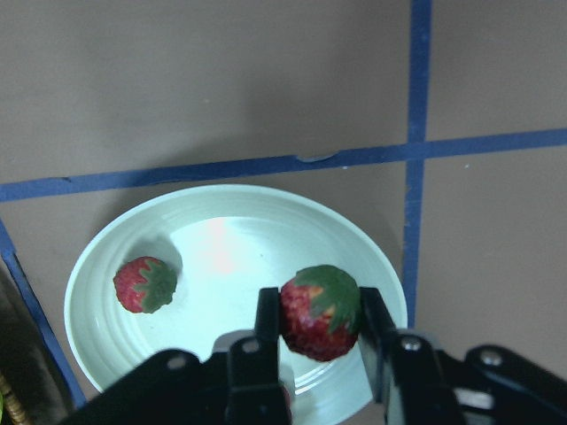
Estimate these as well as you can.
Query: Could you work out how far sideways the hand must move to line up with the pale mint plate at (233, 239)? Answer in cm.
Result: Left 4.5 centimeters
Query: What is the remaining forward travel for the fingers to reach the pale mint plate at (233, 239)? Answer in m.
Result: 0.078 meters
